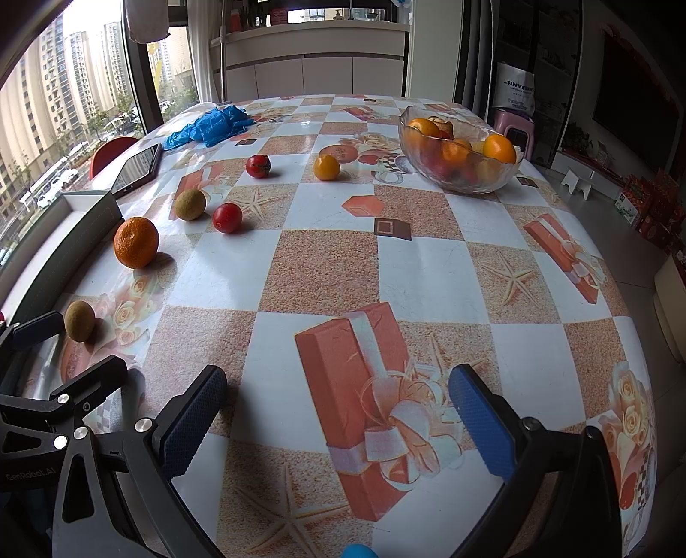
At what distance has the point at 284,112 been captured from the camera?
387 mm

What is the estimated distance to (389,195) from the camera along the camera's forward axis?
202mm

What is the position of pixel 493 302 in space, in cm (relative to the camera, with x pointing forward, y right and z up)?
(13.7, 9.3, -0.5)

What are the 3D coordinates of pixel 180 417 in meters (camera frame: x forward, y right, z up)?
(0.069, -0.052, -0.041)

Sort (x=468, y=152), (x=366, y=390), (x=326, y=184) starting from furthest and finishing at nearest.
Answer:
1. (x=326, y=184)
2. (x=468, y=152)
3. (x=366, y=390)

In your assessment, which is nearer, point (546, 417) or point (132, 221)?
point (546, 417)

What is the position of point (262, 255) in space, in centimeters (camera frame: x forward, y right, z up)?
(16.1, -4.7, 2.4)

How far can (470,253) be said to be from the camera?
0.530 feet

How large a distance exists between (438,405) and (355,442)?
0.041m

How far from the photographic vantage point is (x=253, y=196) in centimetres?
20.5

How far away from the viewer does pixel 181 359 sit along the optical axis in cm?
11.8

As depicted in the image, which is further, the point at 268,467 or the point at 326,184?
the point at 326,184

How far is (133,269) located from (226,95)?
5.126ft

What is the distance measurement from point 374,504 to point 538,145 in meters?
2.400

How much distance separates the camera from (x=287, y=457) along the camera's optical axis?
0.302ft

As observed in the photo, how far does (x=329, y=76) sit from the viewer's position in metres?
1.128

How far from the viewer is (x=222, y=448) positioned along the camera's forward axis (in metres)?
0.092

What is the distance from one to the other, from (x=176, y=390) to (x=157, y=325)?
0.046m

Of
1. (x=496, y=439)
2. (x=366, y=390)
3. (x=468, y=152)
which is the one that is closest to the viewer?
(x=496, y=439)

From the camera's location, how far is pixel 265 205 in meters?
0.195

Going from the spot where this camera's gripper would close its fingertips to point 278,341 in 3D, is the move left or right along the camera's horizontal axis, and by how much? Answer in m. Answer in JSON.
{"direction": "left", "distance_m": 0.029}

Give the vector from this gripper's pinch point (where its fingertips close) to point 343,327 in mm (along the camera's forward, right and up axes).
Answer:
(1, 2, 20)

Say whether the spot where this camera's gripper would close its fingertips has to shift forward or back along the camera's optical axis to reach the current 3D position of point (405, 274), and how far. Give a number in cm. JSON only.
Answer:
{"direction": "forward", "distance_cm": 2.1}

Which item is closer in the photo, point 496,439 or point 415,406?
point 496,439

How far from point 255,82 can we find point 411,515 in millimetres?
1797

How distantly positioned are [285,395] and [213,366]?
0.034 metres

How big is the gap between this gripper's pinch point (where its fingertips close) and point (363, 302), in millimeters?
36
